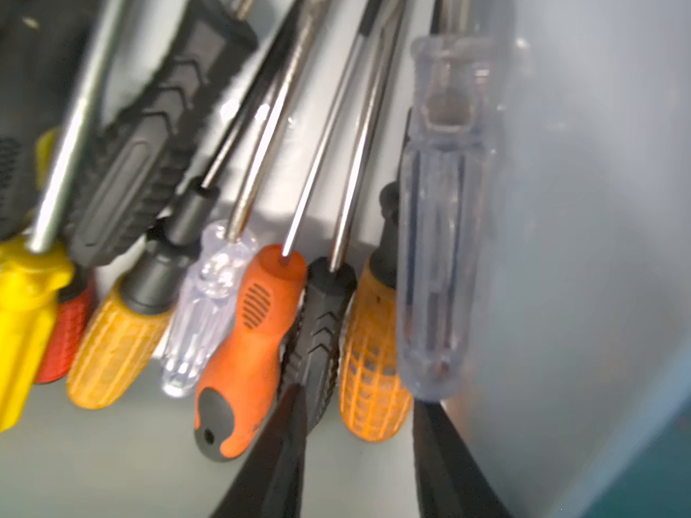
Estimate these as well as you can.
If the end effector travels 4 cm straight along where it's pointed, does it stop short of the screwdriver at (132, 174)?
A: No B: Yes
=> A
What horizontal-and-vertical displacement aligns the gripper with the screwdriver at (132, 174)?
A: right by 6.2 cm, down by 5.4 cm B: left by 6.2 cm, up by 5.4 cm C: right by 6.2 cm, up by 5.4 cm D: left by 6.2 cm, down by 5.4 cm
=> B
